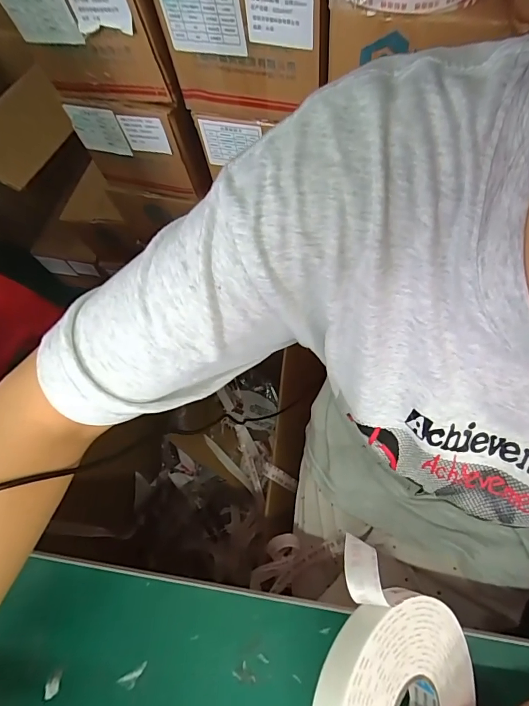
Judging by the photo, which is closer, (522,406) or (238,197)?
(238,197)

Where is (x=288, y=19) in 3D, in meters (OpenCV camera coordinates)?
(0.031, -0.386, 0.447)

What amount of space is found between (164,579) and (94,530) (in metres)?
0.553

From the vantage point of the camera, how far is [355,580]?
0.221m

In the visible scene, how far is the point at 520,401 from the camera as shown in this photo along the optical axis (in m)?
0.218

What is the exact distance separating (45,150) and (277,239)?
3.934 feet

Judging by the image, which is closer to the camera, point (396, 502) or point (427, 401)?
point (427, 401)

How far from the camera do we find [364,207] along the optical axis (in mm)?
164

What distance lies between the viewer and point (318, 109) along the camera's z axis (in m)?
0.163

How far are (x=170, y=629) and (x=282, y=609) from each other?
81mm

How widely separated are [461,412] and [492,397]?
23mm

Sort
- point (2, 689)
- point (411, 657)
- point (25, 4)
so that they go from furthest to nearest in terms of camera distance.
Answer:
point (25, 4) → point (2, 689) → point (411, 657)

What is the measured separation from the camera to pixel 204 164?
679mm

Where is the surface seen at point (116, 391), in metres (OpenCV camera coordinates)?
(-0.079, 0.021, 0.232)

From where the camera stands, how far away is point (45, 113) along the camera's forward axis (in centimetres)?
105.3

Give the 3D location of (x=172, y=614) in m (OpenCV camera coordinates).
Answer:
(-0.063, 0.188, 0.300)

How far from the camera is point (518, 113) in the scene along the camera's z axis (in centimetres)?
14.2

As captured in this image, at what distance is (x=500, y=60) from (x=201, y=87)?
0.513 meters

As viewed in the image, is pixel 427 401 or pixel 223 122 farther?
pixel 223 122

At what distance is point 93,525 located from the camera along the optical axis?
0.787m

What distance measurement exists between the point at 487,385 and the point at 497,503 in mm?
97

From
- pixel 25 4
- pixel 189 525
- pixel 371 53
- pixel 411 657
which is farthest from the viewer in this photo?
pixel 189 525

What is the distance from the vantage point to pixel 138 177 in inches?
30.44
